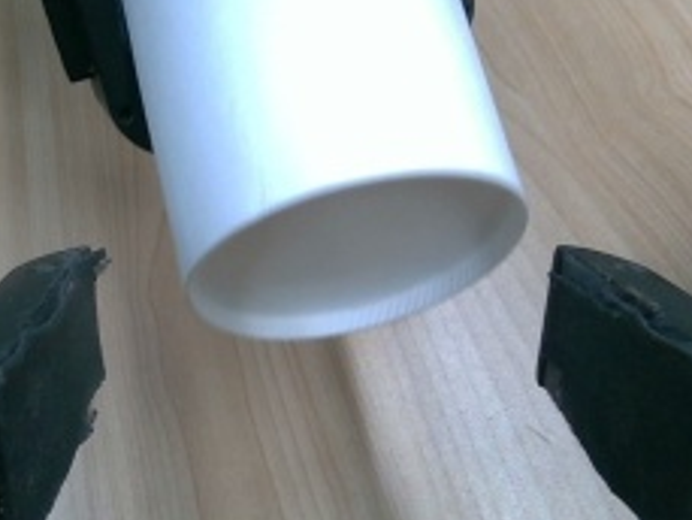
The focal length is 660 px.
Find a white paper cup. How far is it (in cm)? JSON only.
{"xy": [342, 188], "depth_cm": 8.9}
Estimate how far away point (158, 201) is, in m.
0.223
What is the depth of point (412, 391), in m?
0.179
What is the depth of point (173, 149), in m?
0.102
